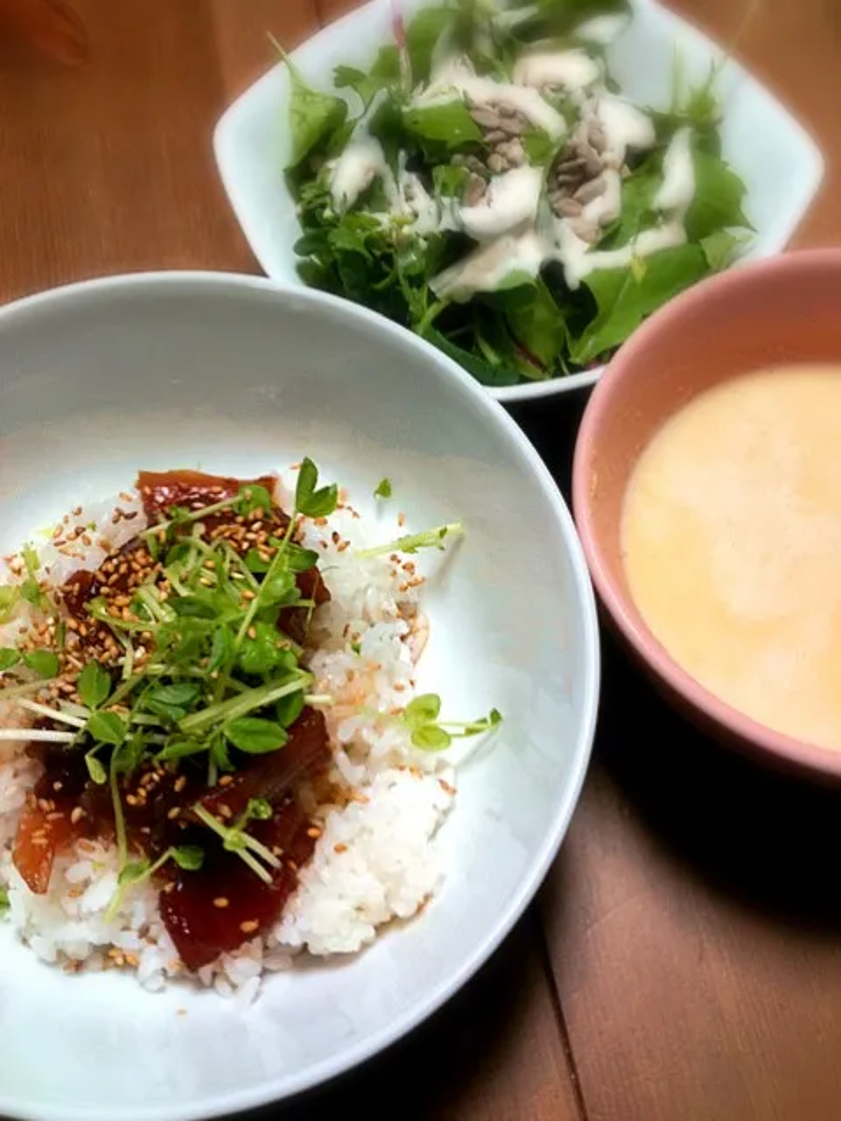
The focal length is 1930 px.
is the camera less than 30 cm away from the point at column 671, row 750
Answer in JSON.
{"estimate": false}
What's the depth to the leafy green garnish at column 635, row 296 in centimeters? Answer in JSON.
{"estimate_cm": 61.5}
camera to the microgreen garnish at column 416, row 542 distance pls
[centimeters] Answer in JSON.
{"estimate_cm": 58.6}
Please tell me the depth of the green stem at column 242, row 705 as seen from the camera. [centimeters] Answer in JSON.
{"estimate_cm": 53.2}
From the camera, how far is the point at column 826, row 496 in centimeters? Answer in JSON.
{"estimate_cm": 57.9}
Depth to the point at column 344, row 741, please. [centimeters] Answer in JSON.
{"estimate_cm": 56.0}
